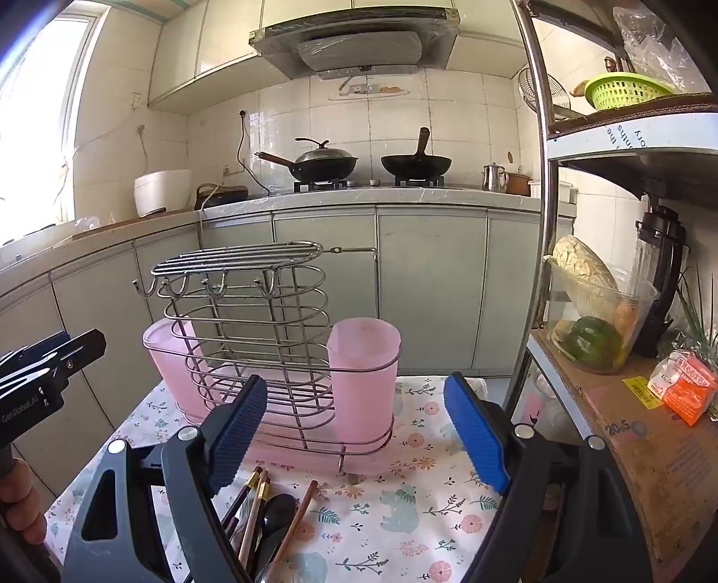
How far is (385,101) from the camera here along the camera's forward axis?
119.4 centimetres

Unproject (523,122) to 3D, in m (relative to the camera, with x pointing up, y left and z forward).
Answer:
(0.972, -0.880, 1.028)

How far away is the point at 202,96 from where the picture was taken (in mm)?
1109

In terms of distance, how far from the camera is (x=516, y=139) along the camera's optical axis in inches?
44.90

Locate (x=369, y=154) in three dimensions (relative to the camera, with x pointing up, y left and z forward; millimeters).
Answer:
(813, -62, 1328)

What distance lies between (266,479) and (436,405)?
0.234 meters

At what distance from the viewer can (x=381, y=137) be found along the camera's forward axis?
4.204 ft

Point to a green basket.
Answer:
(624, 90)

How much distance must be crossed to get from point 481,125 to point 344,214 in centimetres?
99.7

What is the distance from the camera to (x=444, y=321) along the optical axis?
1.028 metres

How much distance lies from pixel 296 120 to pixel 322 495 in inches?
65.73

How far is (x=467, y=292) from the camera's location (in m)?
0.966

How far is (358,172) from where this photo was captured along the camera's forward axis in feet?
4.513

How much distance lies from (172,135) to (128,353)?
1464 mm

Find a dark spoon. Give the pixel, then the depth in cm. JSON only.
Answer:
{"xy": [278, 511], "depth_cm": 21.0}

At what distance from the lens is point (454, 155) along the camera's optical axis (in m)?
1.254

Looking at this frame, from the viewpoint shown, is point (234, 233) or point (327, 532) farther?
point (234, 233)

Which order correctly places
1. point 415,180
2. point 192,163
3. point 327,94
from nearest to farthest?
point 415,180 < point 327,94 < point 192,163

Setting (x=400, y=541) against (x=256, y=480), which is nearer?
(x=400, y=541)
